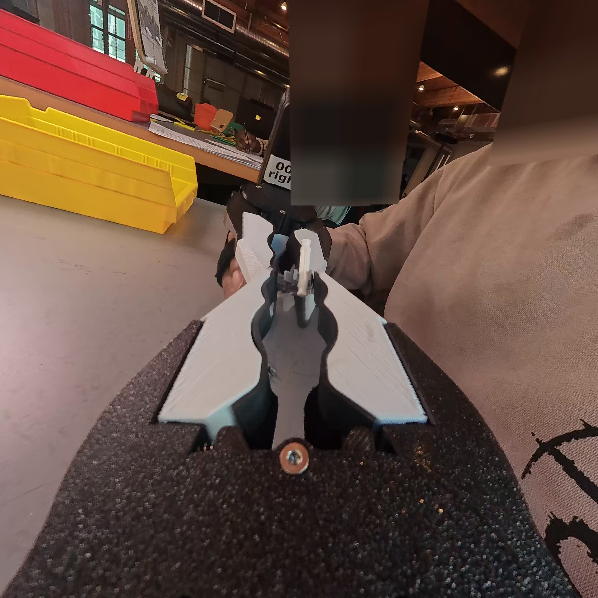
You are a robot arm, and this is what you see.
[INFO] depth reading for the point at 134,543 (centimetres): 4.1
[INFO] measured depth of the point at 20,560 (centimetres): 11.0
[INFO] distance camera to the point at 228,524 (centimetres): 4.3
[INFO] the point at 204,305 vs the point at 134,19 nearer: point at 204,305
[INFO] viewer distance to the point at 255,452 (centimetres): 5.3
